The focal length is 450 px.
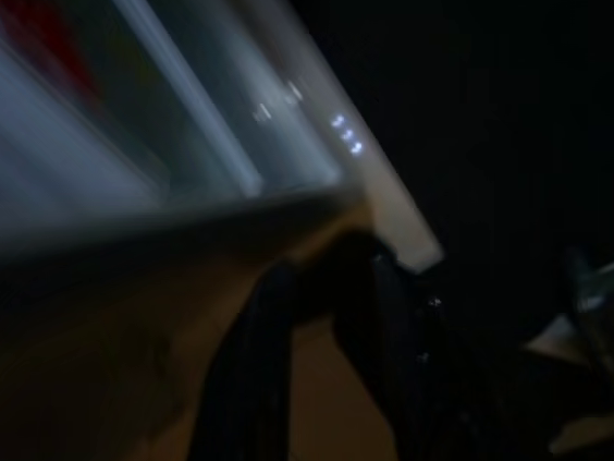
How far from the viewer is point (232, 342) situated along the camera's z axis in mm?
76

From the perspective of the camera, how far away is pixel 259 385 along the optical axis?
2.83 inches

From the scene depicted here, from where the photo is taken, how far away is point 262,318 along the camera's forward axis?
0.08 m

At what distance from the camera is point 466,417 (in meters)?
0.06

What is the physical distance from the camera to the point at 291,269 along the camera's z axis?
0.10 meters

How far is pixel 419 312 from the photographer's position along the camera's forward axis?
0.269 ft

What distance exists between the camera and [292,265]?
0.343 ft

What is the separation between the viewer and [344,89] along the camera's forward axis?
0.71 meters

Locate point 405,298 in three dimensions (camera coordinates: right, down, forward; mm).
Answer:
(19, 13, 87)

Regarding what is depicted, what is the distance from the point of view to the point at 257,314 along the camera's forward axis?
83 millimetres
